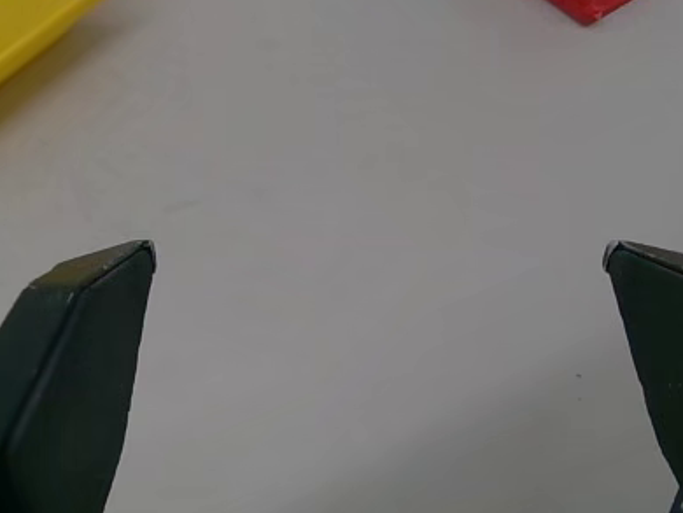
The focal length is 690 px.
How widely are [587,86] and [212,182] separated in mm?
154

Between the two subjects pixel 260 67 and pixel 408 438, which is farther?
pixel 260 67

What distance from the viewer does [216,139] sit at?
26.9 cm

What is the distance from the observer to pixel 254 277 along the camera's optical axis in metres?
0.237

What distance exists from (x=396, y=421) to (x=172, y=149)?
13.6cm

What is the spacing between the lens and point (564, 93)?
0.909ft

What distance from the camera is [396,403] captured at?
0.692 ft

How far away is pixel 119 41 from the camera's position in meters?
0.300

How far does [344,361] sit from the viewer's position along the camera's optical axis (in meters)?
0.219

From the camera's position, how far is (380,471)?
19.9cm

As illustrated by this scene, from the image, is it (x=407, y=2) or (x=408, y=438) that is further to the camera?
(x=407, y=2)

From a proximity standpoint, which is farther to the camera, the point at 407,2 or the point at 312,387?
the point at 407,2

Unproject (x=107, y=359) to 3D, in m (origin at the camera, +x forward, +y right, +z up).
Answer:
(0.080, -0.027, -0.012)

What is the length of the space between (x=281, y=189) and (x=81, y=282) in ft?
0.599

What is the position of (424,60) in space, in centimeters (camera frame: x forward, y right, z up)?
(28.9, 3.5, 8.3)

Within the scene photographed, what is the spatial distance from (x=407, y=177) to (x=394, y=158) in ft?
0.034

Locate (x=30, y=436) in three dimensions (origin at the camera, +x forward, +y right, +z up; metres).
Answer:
(0.061, -0.028, -0.016)

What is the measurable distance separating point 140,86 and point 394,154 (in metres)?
0.111

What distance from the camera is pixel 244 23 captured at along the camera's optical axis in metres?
0.304

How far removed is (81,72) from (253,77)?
7.5 centimetres

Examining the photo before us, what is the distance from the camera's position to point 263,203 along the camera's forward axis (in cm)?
25.3
